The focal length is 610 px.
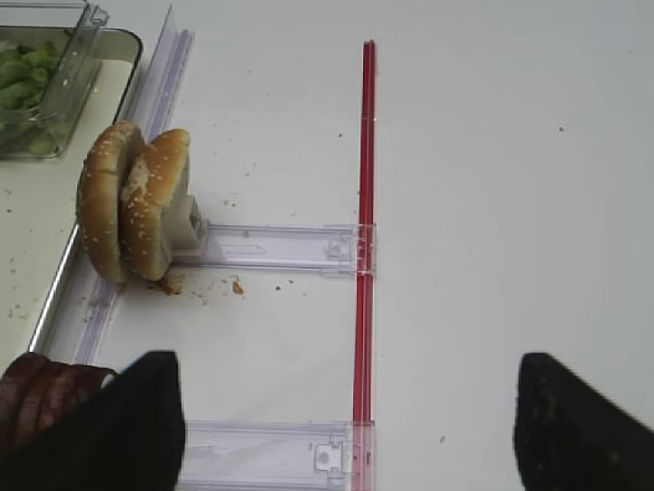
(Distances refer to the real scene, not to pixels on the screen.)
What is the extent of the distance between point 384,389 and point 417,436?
0.03m

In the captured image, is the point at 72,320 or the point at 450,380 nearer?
the point at 450,380

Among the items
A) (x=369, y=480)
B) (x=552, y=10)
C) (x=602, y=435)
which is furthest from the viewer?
(x=552, y=10)

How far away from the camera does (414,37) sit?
0.54 m

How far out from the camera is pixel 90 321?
380mm

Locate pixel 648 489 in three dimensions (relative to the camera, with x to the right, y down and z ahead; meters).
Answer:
(0.038, 0.029, 0.072)

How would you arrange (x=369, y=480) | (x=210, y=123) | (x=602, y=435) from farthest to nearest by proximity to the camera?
(x=210, y=123)
(x=369, y=480)
(x=602, y=435)

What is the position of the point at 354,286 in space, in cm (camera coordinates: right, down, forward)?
(1.8, 2.7, 39.3)

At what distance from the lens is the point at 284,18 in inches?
22.12

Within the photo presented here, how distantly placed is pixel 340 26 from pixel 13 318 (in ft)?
1.19

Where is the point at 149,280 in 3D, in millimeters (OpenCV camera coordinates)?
(-113, 22, 396)

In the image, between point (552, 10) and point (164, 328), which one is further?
point (552, 10)

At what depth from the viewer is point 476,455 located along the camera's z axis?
0.33m

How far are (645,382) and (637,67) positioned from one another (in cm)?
29.9

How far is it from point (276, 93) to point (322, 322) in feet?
0.71

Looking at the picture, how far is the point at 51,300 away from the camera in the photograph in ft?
1.23

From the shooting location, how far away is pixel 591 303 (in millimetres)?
383

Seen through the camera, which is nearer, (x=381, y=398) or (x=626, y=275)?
(x=381, y=398)

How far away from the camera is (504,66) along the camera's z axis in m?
0.52

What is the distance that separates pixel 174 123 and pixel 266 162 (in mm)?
85

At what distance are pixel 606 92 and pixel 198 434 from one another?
0.41 metres

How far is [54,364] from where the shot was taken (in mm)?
302

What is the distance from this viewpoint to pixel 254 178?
448 millimetres
